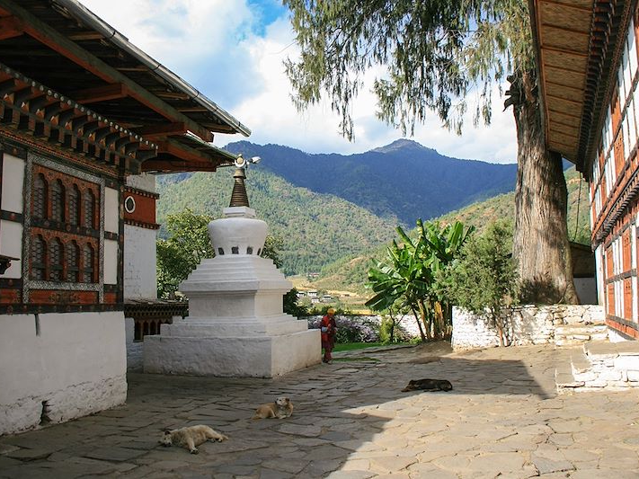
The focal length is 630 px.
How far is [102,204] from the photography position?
8589 millimetres

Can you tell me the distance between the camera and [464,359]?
45.0 ft

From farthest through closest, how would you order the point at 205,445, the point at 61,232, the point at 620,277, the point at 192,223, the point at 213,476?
1. the point at 192,223
2. the point at 620,277
3. the point at 61,232
4. the point at 205,445
5. the point at 213,476

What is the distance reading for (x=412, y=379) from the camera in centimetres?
1056

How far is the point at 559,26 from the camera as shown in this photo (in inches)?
381

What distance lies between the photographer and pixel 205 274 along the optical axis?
40.8ft

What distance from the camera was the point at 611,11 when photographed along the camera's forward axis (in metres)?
8.88

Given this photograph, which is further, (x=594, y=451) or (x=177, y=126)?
(x=177, y=126)

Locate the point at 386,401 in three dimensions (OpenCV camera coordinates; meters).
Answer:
(0.90, 2.19, 8.59)

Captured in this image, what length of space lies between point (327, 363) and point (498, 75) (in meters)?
7.46

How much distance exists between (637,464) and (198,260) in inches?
1002

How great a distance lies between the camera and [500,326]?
1518cm

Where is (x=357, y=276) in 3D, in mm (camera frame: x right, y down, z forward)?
(3500, 3420, 58800)

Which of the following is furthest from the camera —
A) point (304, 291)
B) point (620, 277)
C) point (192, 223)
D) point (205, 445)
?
point (304, 291)

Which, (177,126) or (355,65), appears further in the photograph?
(355,65)

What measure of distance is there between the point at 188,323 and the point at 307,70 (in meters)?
7.45

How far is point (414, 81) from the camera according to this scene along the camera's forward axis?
1616 centimetres

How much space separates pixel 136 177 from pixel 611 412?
10.9m

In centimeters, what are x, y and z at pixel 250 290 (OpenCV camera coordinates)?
(-129, 96, 1186)

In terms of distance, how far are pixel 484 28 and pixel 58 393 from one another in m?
11.4

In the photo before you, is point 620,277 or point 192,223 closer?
point 620,277

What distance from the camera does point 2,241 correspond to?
6813 mm

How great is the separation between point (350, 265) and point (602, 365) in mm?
55382
